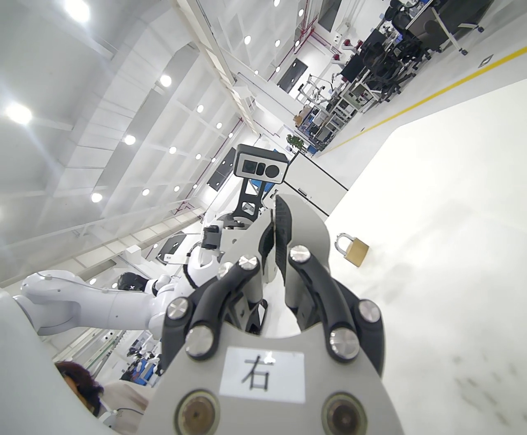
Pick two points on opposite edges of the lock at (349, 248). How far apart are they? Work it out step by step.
Real span ~ 4.3 cm
Edges: (344, 257), (357, 238)
Apparent span = sqrt((357 - 344)**2 + (257 - 238)**2) = 23 px
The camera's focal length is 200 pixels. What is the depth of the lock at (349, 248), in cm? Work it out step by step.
Distance from the camera = focal length * real span / apparent span = 200 * 4.3 / 23 = 37.4 cm
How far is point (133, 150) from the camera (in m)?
3.857
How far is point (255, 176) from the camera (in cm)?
24.9
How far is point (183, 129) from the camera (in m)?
4.762
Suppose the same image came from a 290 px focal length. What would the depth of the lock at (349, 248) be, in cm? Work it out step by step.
Distance from the camera = focal length * real span / apparent span = 290 * 4.3 / 23 = 54.2 cm
